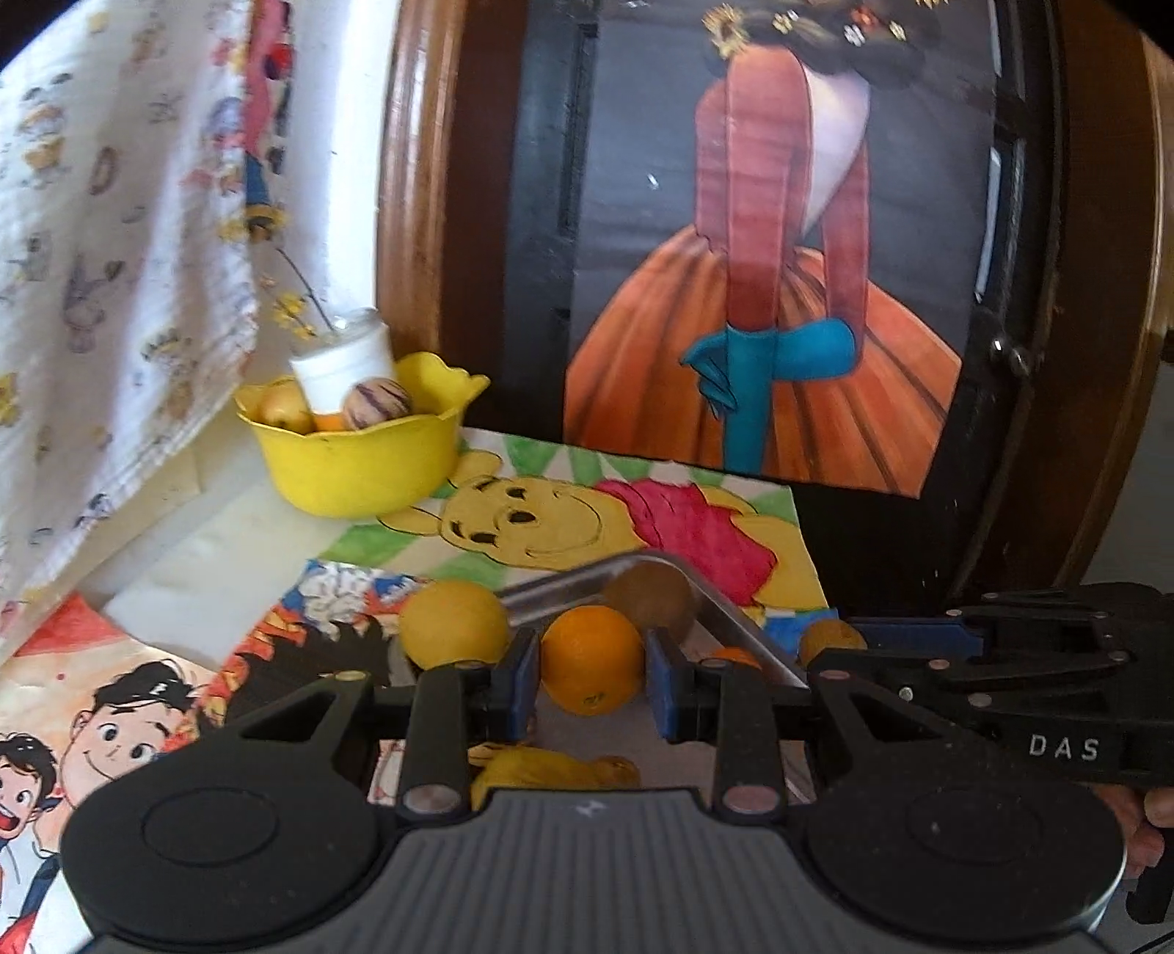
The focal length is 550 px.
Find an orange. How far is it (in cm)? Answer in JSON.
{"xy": [593, 654], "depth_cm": 15.0}
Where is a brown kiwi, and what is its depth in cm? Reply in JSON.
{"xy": [654, 594], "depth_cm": 29.9}
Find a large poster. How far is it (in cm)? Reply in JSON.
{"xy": [784, 230], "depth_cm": 63.3}
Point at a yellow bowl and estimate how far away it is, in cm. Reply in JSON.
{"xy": [373, 472], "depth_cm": 38.2}
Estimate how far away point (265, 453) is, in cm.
38.1
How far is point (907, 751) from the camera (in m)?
0.063
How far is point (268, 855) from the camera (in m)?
0.042
